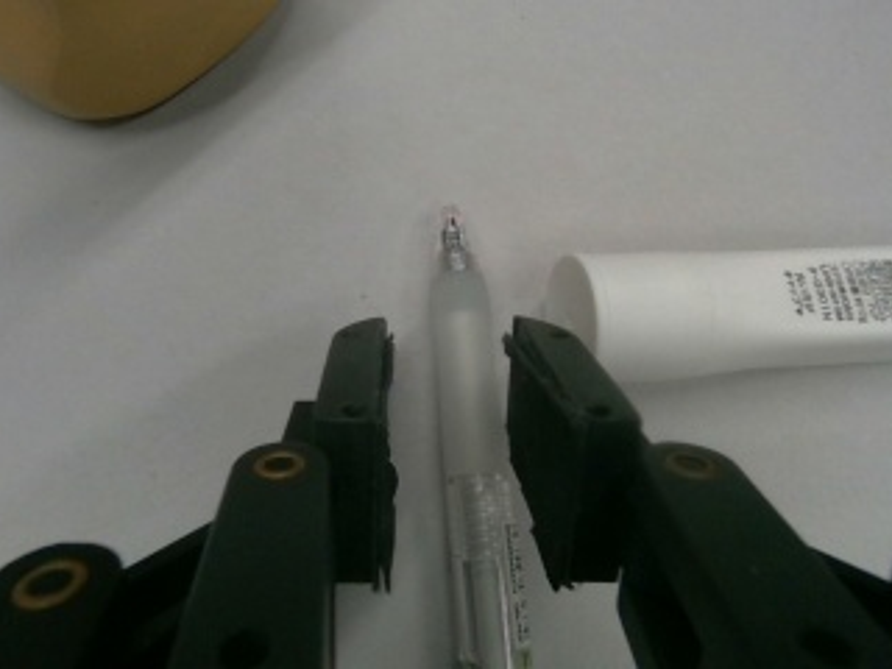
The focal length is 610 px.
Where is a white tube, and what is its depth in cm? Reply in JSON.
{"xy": [773, 308], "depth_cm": 10.5}
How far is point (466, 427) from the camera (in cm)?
11.1
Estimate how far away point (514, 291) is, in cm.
12.7
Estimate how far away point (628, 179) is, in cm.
13.8
